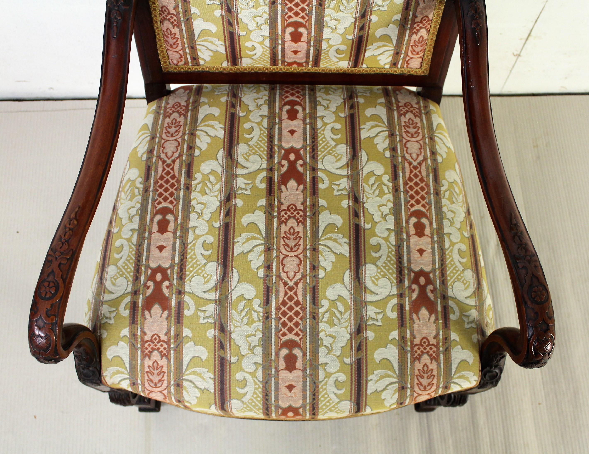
What is the depth value of the seat cushion located at <291, 255>? A rough figure will do. Answer in a sentence. The distance from the camera to the seat cushion located at <291, 255> is 995 millimeters.
Not the length, the width: how wide is the seat cushion located at <291, 255>? A rough figure will do. Answer in a sentence. For the seat cushion located at <291, 255>, the width is 540 millimeters.
